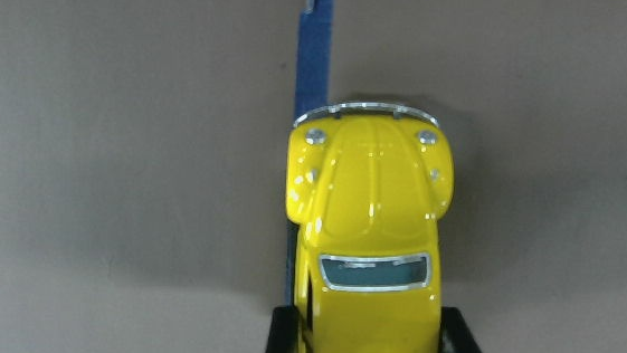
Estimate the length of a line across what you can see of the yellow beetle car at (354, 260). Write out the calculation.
Real size ~ 3.9 cm
Edge pixels: (295, 260), (439, 260)
Size in the image = 439 - 295 = 144 px
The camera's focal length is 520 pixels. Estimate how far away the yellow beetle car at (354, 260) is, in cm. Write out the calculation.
Depth = focal length * real size / size in the image = 520 * 3.9 / 144 = 14.1 cm
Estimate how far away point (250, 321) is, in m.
0.175
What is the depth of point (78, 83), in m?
0.156
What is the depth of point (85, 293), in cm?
17.1
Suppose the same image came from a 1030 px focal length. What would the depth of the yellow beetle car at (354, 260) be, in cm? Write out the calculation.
Depth = focal length * real size / size in the image = 1030 * 3.9 / 144 = 27.9 cm
